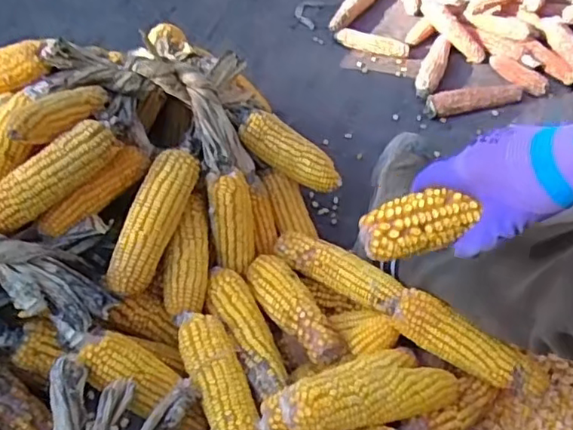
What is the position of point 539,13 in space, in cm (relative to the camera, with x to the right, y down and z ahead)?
(56.0, -44.5, 131.1)

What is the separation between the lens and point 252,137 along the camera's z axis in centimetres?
82.9

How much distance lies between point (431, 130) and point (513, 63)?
25.6 centimetres

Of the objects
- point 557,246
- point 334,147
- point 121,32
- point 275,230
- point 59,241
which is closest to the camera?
point 557,246

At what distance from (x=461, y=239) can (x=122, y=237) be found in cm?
41.4

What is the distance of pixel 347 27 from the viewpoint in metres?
1.308

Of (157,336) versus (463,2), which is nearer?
(157,336)

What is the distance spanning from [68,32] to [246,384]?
114.9 cm

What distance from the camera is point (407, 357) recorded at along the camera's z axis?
691 mm

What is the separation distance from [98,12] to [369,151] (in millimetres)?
844

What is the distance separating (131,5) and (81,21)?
127mm

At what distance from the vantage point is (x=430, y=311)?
2.263 ft

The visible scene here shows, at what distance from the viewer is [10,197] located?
0.688 metres

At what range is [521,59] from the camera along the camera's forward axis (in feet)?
4.030

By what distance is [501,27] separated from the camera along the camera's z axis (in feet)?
4.149

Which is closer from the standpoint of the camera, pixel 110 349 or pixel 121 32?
pixel 110 349

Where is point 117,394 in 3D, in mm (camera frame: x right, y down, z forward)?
(-172, 183, 623)

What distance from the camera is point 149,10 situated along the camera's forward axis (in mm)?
1502

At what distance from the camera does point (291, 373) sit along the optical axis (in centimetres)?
71.8

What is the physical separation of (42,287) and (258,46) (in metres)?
0.825

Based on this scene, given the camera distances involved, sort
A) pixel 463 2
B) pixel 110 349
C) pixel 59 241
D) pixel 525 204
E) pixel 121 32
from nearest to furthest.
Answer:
1. pixel 525 204
2. pixel 110 349
3. pixel 59 241
4. pixel 463 2
5. pixel 121 32

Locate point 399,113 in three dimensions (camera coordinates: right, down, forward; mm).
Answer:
(220, -196, 1159)

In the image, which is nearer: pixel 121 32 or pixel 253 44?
pixel 253 44
